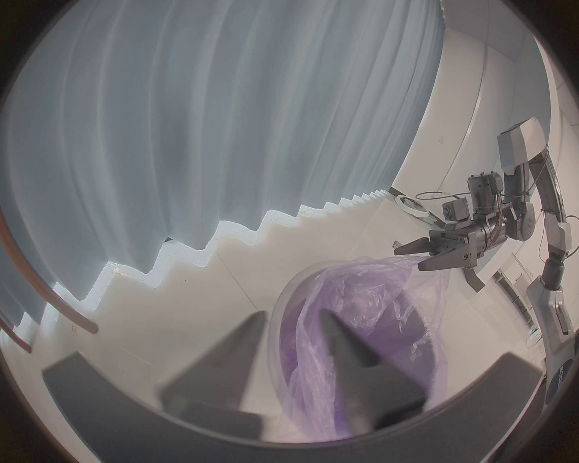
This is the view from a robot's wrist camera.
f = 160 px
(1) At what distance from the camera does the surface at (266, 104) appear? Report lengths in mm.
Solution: 317 millimeters
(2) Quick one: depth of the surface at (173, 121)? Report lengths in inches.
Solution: 8.6 inches
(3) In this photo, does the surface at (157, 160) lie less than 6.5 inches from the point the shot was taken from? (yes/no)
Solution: no
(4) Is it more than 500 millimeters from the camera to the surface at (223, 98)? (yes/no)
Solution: no
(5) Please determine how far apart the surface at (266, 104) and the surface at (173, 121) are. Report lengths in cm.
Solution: 22.0 centimeters
